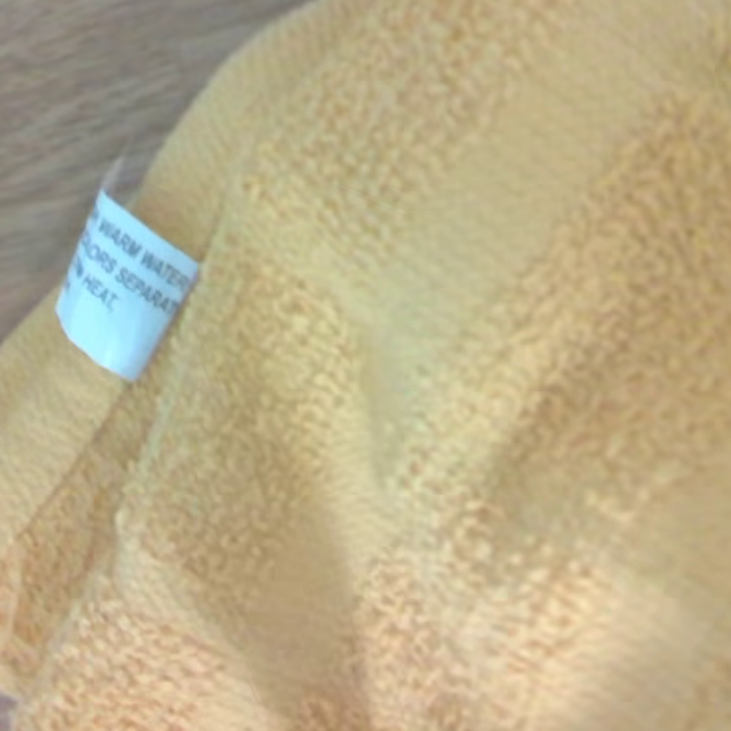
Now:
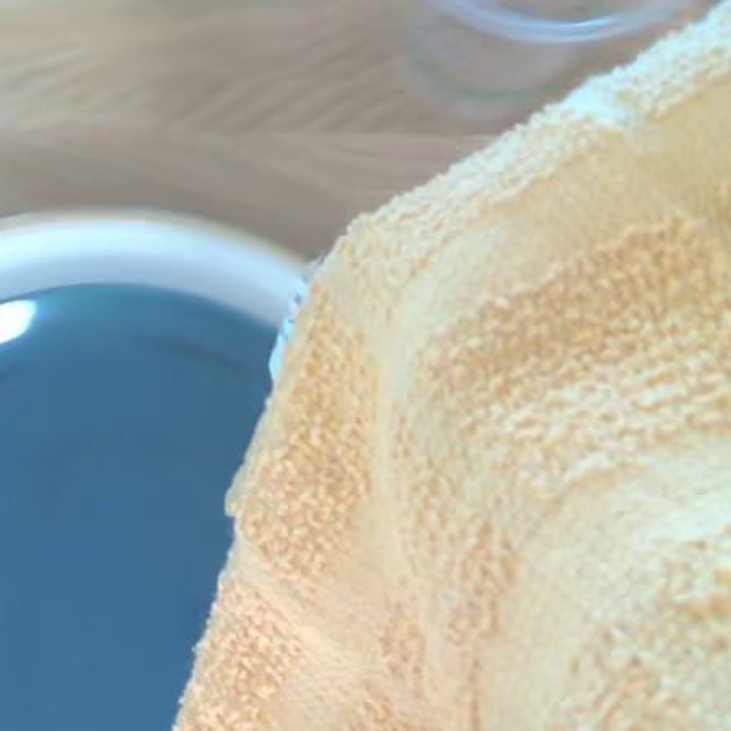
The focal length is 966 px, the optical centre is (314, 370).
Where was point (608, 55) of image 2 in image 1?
out of view
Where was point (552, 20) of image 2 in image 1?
out of view
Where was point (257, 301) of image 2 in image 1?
out of view
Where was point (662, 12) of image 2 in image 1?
out of view
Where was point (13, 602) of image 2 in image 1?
out of view
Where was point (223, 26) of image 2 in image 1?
out of view
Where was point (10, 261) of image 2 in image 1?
out of view
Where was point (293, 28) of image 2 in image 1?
out of view
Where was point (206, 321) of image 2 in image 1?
out of view
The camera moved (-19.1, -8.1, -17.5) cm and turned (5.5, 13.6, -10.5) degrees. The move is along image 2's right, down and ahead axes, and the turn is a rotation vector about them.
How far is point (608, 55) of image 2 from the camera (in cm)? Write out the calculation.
Match in image 1: out of view, so can't triangulate
Depth ~ 36.0 cm
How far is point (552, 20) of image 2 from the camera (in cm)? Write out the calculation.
Match in image 1: out of view, so can't triangulate
Depth ~ 36.0 cm
